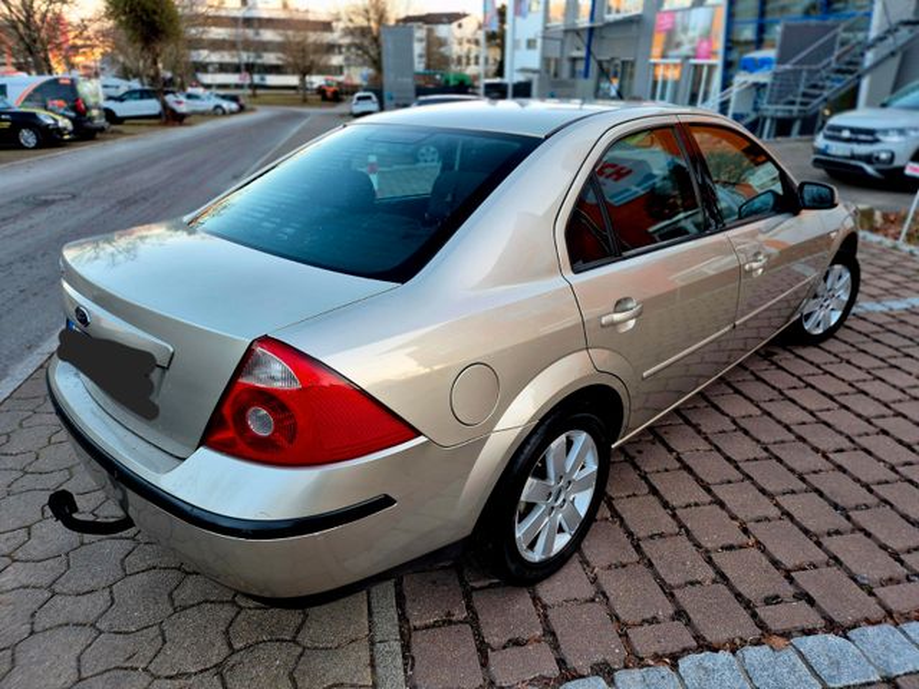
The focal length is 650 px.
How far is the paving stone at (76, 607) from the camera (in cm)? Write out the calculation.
Endpoints: (34, 613), (108, 607)
True span: about 26.0 cm
Apparent span = sqrt((108 - 34)^2 + (613 - 607)^2) = 74 px
Depth = focal length * true span / apparent span = 650 * 26.0 / 74 = 228.4 cm
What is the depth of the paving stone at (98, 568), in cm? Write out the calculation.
Endpoints: (57, 589), (130, 542)
True span: about 33.3 cm
Apparent span = sqrt((130 - 57)^2 + (589 - 542)^2) = 87 px
Depth = focal length * true span / apparent span = 650 * 33.3 / 87 = 248.8 cm
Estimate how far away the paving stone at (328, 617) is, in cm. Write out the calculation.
Endpoints: (298, 635), (367, 614)
True span: about 25.0 cm
Apparent span = sqrt((367 - 298)^2 + (635 - 614)^2) = 72 px
Depth = focal length * true span / apparent span = 650 * 25.0 / 72 = 225.7 cm
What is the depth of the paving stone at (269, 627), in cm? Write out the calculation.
Endpoints: (228, 631), (301, 619)
True span: about 25.6 cm
Apparent span = sqrt((301 - 228)^2 + (631 - 619)^2) = 74 px
Depth = focal length * true span / apparent span = 650 * 25.6 / 74 = 224.9 cm
